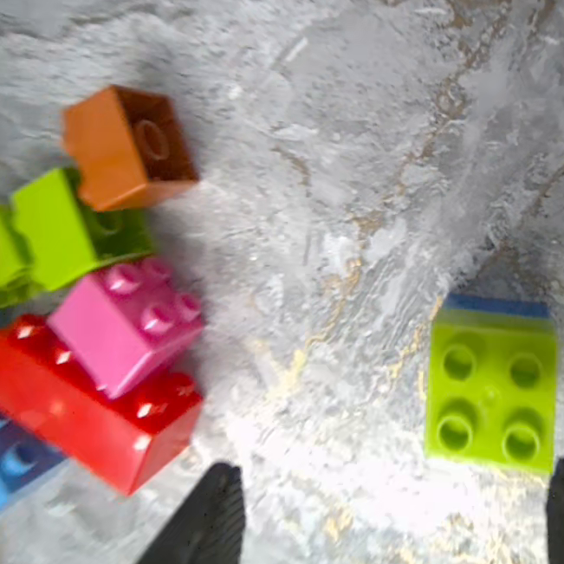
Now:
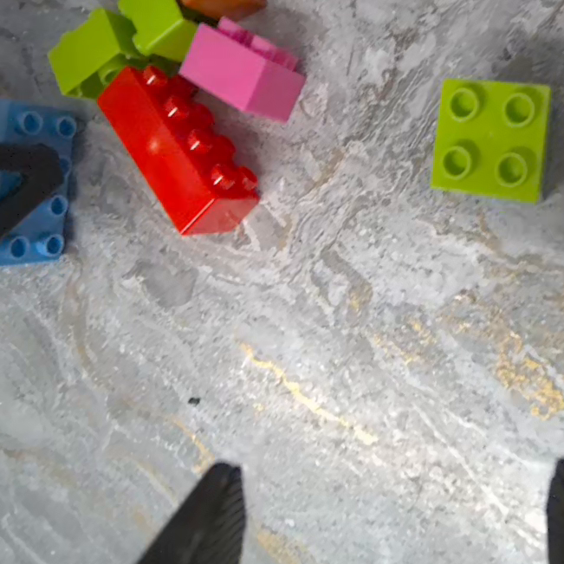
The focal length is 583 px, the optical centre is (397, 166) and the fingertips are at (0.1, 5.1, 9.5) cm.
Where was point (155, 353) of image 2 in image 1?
out of view
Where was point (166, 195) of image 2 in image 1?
[84, 453]
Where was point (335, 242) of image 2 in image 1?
[304, 460]
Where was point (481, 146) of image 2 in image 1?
[482, 409]
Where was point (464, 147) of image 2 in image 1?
[462, 412]
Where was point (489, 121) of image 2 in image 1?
[490, 380]
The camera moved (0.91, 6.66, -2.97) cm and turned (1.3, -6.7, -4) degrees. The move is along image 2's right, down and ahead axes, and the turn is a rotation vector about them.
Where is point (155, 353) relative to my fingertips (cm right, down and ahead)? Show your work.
Same point in image 1: out of view, so can't triangulate
Depth ≈ 24.4 cm
Right of the camera ≈ -10.1 cm
Down from the camera ≈ 7.3 cm
Offset = (right, down, depth) - fingertips = (-10.1, 7.3, 24.4) - (0.1, 5.1, 9.5) = (-10.2, 2.2, 14.9) cm
Between the fingers? no
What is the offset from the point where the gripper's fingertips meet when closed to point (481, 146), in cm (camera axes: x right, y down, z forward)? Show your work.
Same point in image 1: (482, 409)
Lens distortion: small
Corrected for the turn = (482, 409) rotated by (-1.3, 6.7, 4) degrees = (536, 438)
Disparity in y = 438 - 146 = 292 px
Pixels from centre = 438 - 166 = 272 px
Depth = (focal length · move down - pixels from centre · move ahead) / disparity = (583 · 6.66 - 272 · (-2.97)) / 292 = (3882.78 - (-807.84)) / 292 = 4690.62 / 292 = 16.1 cm
Right of the camera = (x - centre x) · depth / focal length = (481 - 397) · 16.1 / 583 = 2.3 cm
Down from the camera = (y - centre y) · depth / focal length = (146 - 166) · 16.1 / 583 = -0.6 cm
Offset = (right, down, depth) - fingertips = (2.3, -0.6, 16.1) - (0.1, 5.1, 9.5) = (2.2, -5.7, 6.6) cm
Between the fingers? no
